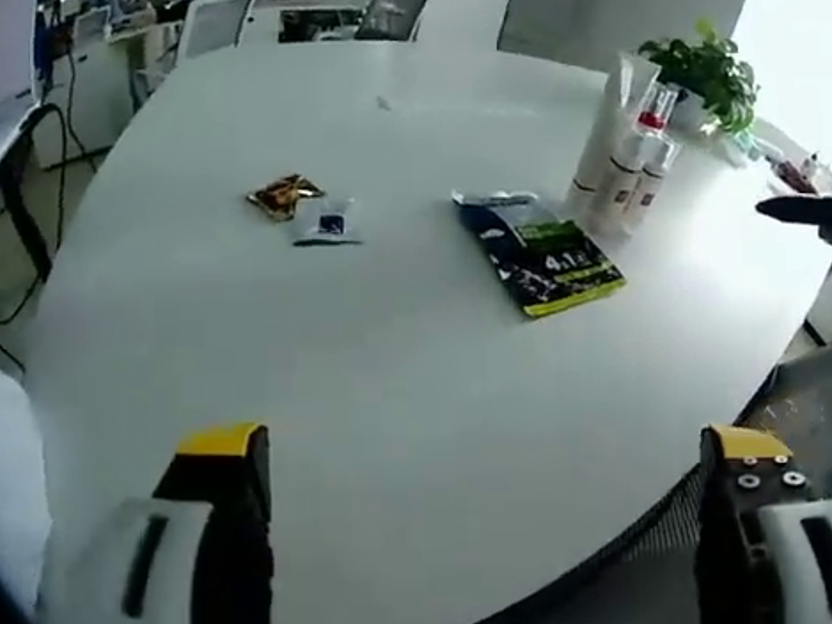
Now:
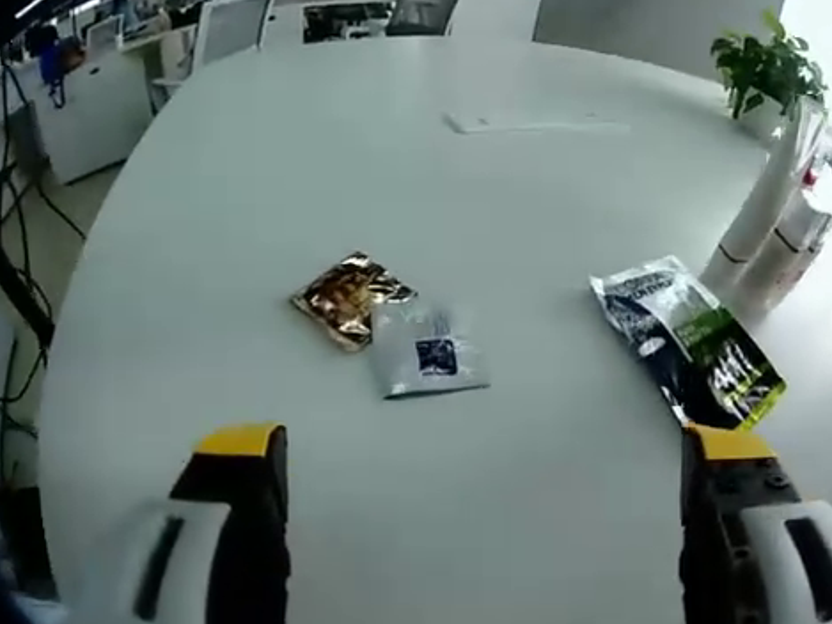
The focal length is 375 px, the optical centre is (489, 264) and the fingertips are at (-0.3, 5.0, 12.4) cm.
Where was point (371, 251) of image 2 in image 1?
[303, 173]
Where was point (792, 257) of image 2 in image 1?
[626, 178]
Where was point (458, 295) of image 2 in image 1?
[354, 195]
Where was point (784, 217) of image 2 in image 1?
[617, 145]
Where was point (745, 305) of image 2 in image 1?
[597, 225]
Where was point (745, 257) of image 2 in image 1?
[592, 185]
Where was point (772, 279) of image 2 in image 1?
[611, 198]
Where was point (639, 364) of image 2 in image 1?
[478, 244]
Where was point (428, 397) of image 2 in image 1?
[322, 246]
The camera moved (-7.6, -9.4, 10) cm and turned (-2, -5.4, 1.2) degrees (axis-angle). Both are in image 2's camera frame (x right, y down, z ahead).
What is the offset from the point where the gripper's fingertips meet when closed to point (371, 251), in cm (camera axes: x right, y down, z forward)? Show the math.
In image 1: (303, 173)
Lens distortion: too large to triangulate
Depth by eye ≈ 26.2 cm
Right of the camera ≈ -8.6 cm
Down from the camera ≈ -0.9 cm
Offset = (right, down, depth) - fingertips = (-8.6, -0.9, 26.2) - (-0.3, 5.0, 12.4) = (-8.3, -5.9, 13.8) cm
Between the fingers? no
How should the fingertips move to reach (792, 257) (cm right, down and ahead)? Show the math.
In image 1: (626, 178)
Lens distortion: too large to triangulate
Depth by eye ≈ 22.3 cm
Right of the camera ≈ 23.7 cm
Down from the camera ≈ -0.5 cm
Offset = (right, down, depth) - fingertips = (23.7, -0.5, 22.3) - (-0.3, 5.0, 12.4) = (24.0, -5.5, 9.9) cm
Between the fingers? no
